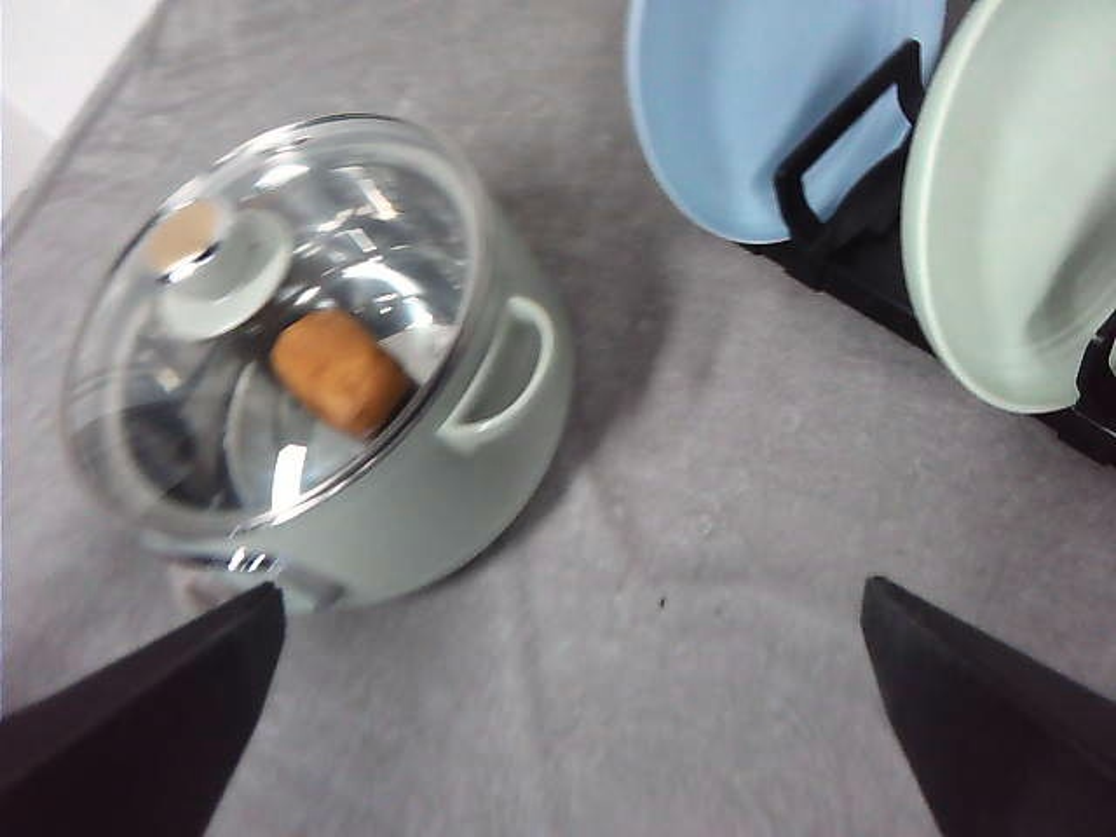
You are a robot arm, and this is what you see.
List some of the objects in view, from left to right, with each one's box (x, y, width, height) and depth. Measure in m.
clear glass lid: [65, 117, 420, 420], 0.471 m
gray pot: [65, 115, 507, 492], 0.444 m
orange food piece: [270, 309, 143, 127], 0.418 m
blue plate: [626, 0, 319, 244], 0.411 m
black dish rack: [743, 40, 373, 426], 0.434 m
light green plate: [903, 0, 213, 413], 0.336 m

